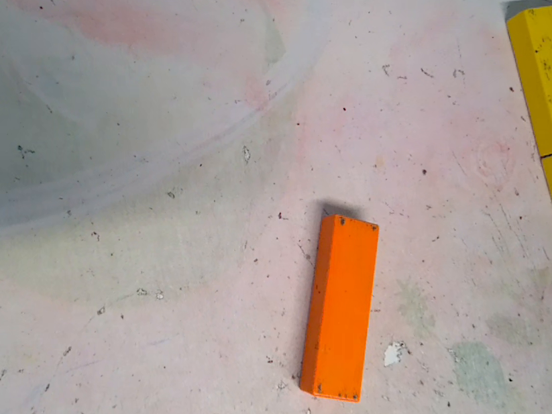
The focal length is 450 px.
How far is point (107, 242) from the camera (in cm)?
21.8
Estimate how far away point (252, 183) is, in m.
0.241
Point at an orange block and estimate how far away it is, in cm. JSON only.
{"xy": [348, 237], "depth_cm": 24.0}
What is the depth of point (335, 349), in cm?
23.2
